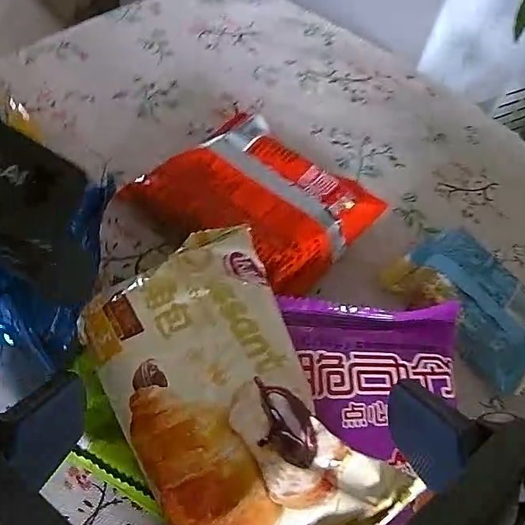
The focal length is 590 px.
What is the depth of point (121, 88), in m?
0.325
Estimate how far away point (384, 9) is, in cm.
40.1
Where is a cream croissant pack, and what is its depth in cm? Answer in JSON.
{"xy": [223, 389], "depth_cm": 16.3}
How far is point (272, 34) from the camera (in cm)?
40.1
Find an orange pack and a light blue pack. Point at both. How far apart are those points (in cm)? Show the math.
Orange pack: at (262, 199), depth ~ 25.1 cm
Light blue pack: at (483, 302), depth ~ 25.3 cm
Difference in the image plane ~ 11.2 cm
Depth difference = 25.3 - 25.1 = 0.2 cm
Total distance = sqrt(difference in the image plane**2 + depth difference**2) = sqrt(11.2**2 + 0.2**2) = 11.2 cm
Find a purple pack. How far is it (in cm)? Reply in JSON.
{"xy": [373, 365], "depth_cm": 20.4}
